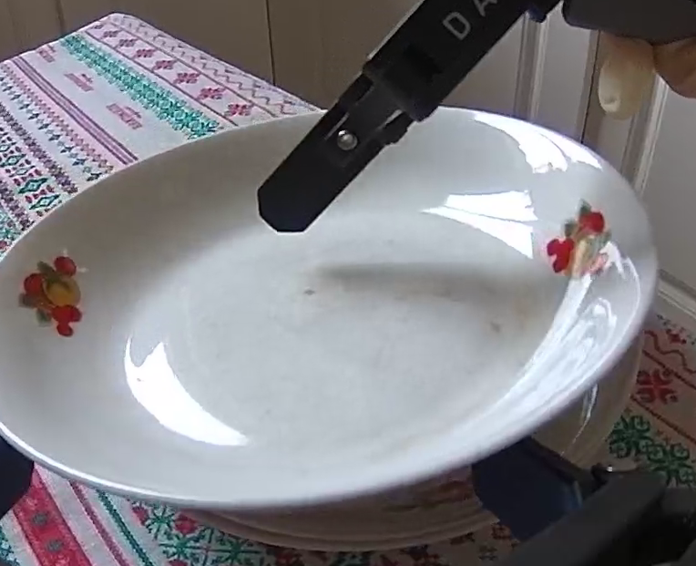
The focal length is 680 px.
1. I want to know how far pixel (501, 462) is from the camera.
4.8 inches.
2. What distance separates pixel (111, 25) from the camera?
18.5 inches.
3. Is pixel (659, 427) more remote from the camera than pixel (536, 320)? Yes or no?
Yes.
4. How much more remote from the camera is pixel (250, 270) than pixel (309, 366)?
1.1 inches.
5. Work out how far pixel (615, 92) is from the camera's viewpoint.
7.5 inches.
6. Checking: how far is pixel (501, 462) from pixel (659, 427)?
4.6 inches.
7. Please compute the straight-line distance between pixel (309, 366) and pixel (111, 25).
15.9 inches.
